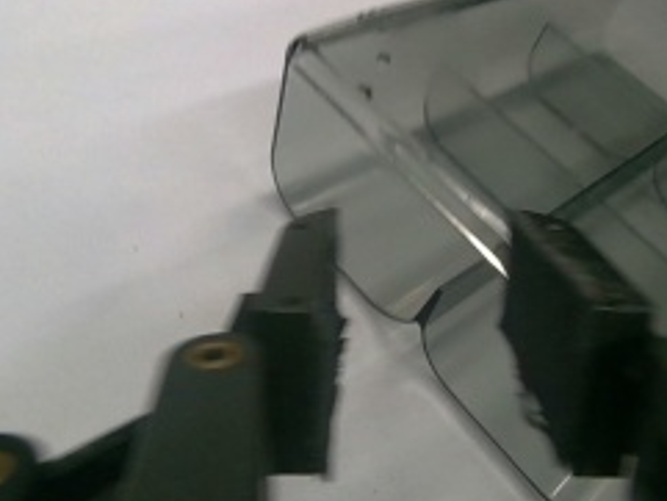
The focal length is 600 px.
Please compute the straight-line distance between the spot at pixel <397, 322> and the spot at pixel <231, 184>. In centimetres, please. 6.1 cm.
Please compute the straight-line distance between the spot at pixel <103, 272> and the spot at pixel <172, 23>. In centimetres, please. 10.5 cm.
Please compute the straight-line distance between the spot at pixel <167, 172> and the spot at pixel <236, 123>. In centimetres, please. 3.0 cm.
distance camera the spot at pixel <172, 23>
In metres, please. 0.210 m.
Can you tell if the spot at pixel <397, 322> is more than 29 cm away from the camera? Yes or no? No.
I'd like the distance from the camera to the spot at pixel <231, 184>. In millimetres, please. 171 mm.
